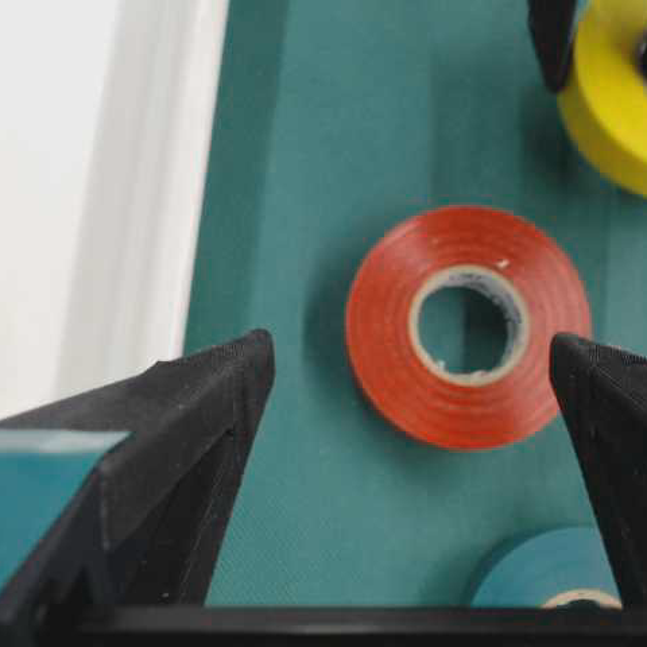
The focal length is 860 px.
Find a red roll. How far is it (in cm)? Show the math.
Location: (484, 250)
Opposite edges: (416, 438), (510, 214)
Apparent size = √((510 − 416)² + (438 − 214)²) = 243 px
Real size ≈ 7.4 cm
Depth = focal length × real size / apparent size = 860 × 7.4 / 243 = 26.2 cm
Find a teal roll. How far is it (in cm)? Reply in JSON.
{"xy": [560, 566], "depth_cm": 24.6}
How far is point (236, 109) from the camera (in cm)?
27.8
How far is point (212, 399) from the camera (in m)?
0.13
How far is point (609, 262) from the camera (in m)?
0.28
